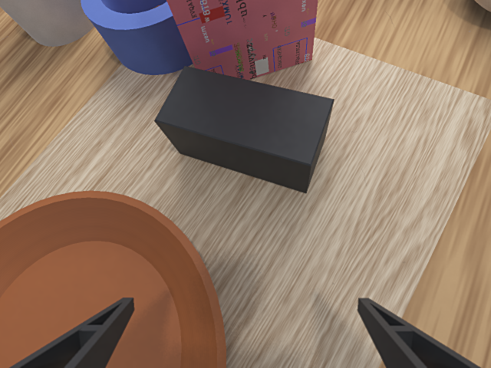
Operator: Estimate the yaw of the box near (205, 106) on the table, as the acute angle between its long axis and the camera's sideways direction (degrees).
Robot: About 22 deg.
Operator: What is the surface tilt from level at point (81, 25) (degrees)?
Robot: About 89 deg.
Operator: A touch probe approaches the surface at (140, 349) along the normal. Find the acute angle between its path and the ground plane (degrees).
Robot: About 90 deg.
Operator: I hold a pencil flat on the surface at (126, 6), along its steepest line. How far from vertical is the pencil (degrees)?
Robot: About 0 deg.
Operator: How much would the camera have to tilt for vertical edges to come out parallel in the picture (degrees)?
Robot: About 68 deg.
